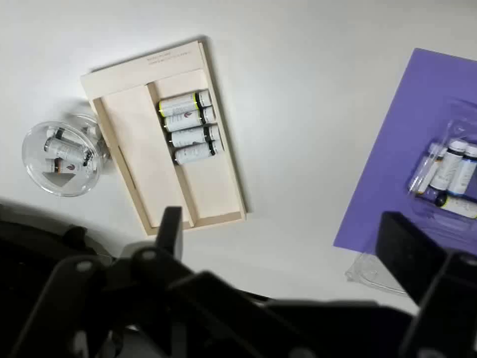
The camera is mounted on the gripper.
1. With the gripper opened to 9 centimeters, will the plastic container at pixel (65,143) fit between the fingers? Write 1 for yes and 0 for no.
0
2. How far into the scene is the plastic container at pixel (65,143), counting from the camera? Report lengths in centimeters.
55.1 centimeters
